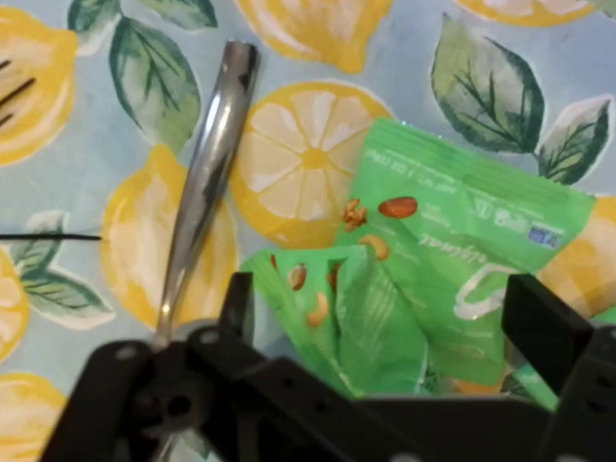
> the camera and the metal spoon @ 208,173 less than 40 cm apart? Format: JSON
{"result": true}
> the camera and point 500,312 less than 8.6 cm apart? Format: JSON
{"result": false}
> the camera and the crumpled sachet @ 330,321 less than 20 cm apart? Format: JSON
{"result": true}
> the camera and point 344,443 less than 10 cm apart? Format: JSON
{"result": true}
> the camera and point 324,392 less than 21 cm apart? Format: JSON
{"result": true}
